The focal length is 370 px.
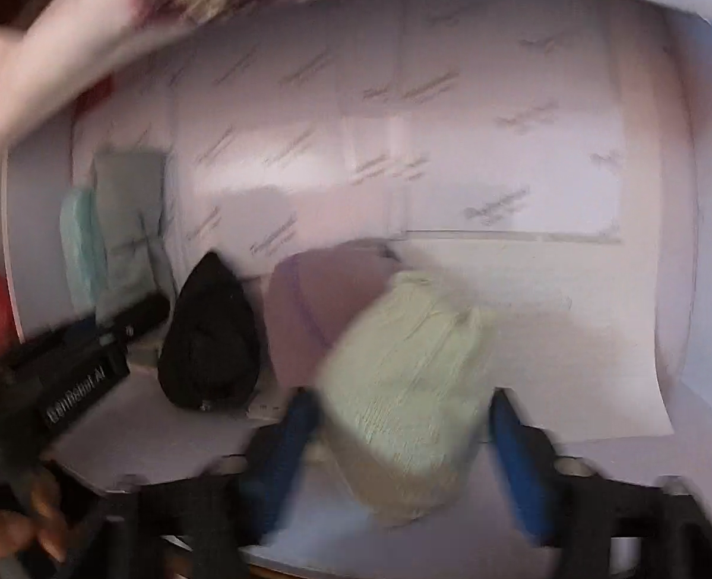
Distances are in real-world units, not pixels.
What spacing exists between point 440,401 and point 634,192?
0.594 feet

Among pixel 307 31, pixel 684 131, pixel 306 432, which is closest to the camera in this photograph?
pixel 306 432

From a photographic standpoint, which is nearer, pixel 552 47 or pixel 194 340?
pixel 552 47

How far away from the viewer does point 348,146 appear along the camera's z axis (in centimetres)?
21.7

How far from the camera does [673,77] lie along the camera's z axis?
136mm

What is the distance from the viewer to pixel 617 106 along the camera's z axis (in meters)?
0.16

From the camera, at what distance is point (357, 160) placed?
217 millimetres

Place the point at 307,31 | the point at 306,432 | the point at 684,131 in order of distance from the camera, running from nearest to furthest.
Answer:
the point at 306,432, the point at 684,131, the point at 307,31

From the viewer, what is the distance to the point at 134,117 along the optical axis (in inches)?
10.23

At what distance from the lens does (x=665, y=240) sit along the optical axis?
0.17m

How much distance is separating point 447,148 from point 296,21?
14.5 centimetres

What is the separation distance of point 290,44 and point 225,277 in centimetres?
16.9

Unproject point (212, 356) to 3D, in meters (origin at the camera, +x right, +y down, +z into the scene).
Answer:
(-0.097, 0.044, 0.229)

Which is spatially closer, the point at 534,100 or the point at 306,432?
the point at 306,432

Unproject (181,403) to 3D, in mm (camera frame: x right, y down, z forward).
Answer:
(-130, 82, 237)

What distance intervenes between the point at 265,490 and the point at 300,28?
264mm

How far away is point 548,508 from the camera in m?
0.06

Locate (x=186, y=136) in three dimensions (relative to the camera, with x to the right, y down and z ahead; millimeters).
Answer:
(-136, -118, 248)

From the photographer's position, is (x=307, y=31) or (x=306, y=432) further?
(x=307, y=31)

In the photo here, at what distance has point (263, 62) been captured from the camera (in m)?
0.22

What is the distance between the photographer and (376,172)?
8.46 inches

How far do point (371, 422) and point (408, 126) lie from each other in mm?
172

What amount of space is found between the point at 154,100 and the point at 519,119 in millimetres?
287
